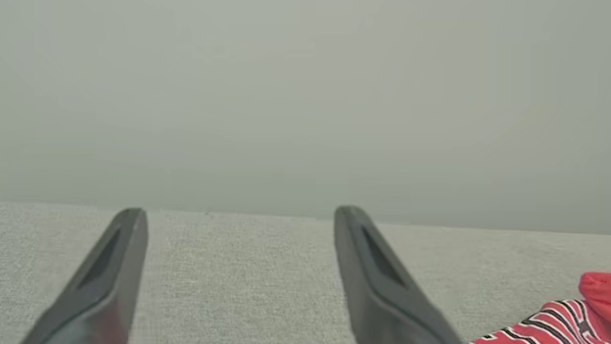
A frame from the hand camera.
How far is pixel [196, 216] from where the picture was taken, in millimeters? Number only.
458

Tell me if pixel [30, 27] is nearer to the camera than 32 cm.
no

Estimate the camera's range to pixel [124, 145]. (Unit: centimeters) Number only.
65.0

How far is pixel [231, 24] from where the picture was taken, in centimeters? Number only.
60.2

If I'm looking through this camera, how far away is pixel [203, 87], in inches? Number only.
24.8

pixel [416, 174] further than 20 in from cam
yes

